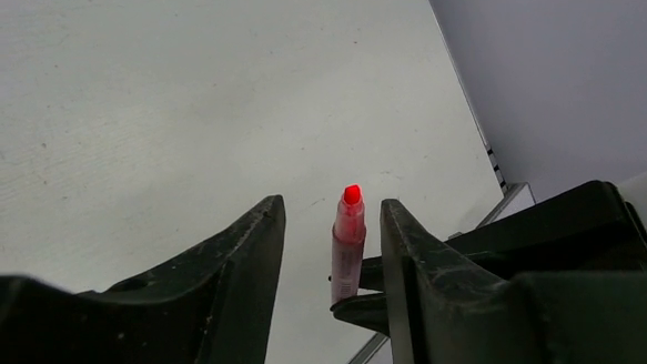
Q: What lateral offset do the fingertips have to make up to be aligned with the red marker in cm?
A: 0.6 cm to the right.
